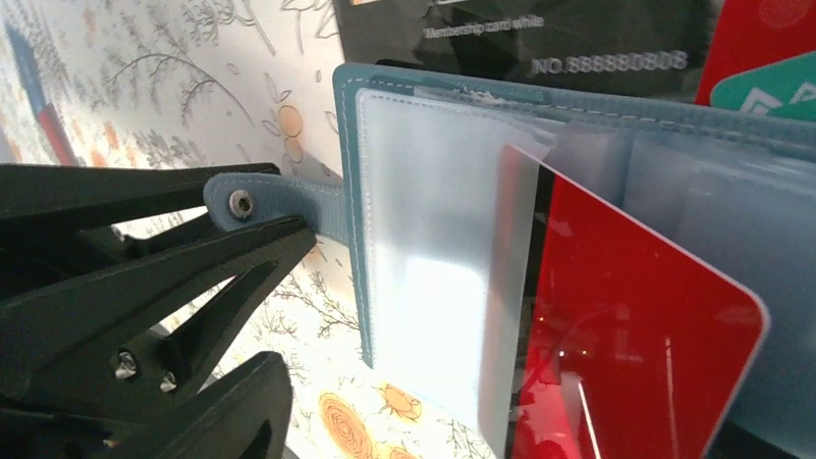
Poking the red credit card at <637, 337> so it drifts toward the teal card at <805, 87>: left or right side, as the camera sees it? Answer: left
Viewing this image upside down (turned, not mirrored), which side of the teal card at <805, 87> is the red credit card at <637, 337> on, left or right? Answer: right
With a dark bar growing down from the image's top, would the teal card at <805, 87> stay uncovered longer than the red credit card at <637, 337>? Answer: no
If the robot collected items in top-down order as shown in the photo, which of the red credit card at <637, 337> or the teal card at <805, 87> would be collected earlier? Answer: the teal card
